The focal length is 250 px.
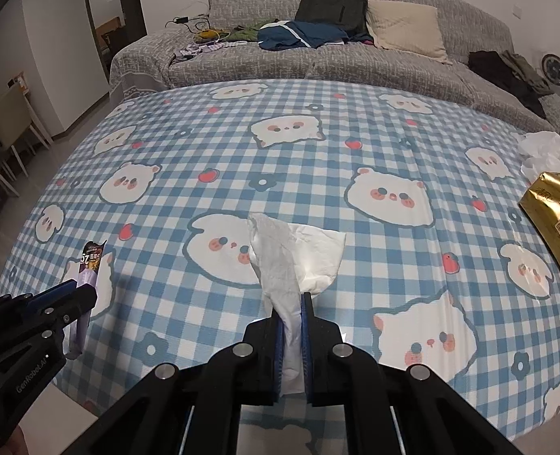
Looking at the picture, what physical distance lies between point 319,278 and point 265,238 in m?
0.036

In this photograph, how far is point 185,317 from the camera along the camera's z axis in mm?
186

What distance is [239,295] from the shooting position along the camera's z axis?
0.196 m

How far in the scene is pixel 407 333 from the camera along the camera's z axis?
165mm

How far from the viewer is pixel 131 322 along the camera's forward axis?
184 mm

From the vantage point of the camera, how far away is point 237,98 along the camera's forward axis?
0.416m

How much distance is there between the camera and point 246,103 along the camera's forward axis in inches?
15.73

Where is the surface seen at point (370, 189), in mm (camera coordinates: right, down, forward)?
(98, -42, 257)

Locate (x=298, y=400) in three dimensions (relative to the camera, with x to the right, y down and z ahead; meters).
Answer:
(0.011, 0.121, 0.144)

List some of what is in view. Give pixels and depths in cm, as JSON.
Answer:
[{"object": "blue checked cloth", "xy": [329, 172], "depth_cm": 27.6}, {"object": "grey sofa", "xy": [329, 58], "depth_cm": 75.2}, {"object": "wrapper", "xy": [90, 266], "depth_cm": 15.2}, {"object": "crumpled white tissue", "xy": [293, 252], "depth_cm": 13.7}]

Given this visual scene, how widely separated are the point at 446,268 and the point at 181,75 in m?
1.092

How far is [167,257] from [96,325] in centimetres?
10.5

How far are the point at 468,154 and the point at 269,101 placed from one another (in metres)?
0.343

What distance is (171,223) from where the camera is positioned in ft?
0.807

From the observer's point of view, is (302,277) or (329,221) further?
(329,221)

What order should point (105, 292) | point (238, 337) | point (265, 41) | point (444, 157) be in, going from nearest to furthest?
point (238, 337) < point (105, 292) < point (444, 157) < point (265, 41)

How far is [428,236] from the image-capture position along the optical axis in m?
0.217

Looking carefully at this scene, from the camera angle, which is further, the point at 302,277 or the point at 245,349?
the point at 302,277
